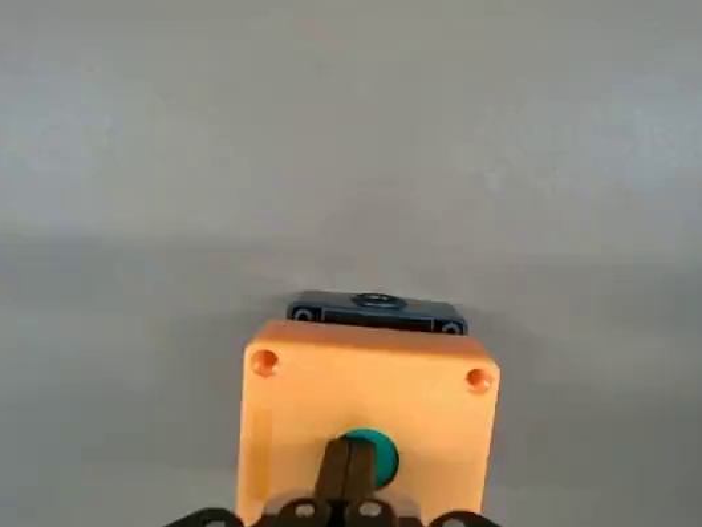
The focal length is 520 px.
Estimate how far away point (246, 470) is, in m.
0.158
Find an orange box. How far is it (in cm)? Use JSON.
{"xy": [320, 381], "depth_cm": 15.4}
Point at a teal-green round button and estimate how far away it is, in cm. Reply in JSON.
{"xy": [385, 448], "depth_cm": 16.0}
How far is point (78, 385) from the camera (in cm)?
23.4
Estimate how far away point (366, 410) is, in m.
0.157
